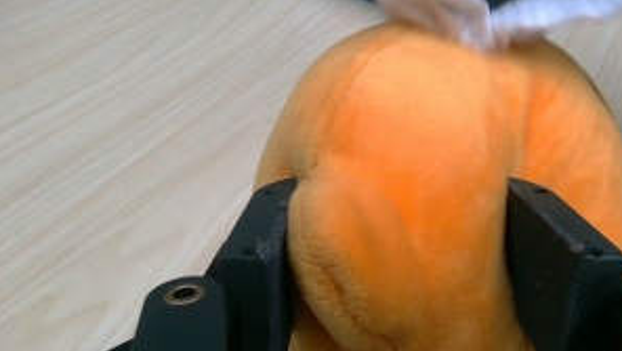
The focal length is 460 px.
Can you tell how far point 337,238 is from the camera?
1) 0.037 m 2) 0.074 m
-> 2
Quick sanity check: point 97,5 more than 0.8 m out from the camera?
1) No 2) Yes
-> 1
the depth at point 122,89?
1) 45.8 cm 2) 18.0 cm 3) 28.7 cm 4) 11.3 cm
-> 3
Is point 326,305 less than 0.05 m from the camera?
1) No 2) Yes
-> 1
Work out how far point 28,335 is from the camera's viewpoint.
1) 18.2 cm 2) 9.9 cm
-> 1
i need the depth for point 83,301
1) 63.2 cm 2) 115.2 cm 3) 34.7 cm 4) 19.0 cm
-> 4
